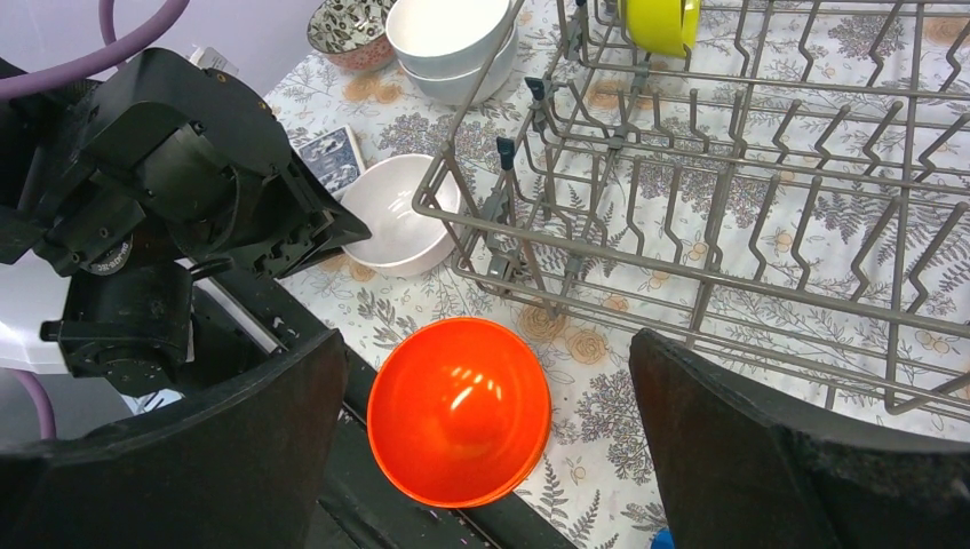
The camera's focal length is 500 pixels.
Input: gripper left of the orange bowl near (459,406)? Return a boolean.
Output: false
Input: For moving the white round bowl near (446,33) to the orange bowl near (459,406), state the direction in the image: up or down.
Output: down
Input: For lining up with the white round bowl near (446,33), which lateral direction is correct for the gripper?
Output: left
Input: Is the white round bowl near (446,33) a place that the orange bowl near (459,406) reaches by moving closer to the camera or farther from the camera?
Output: farther
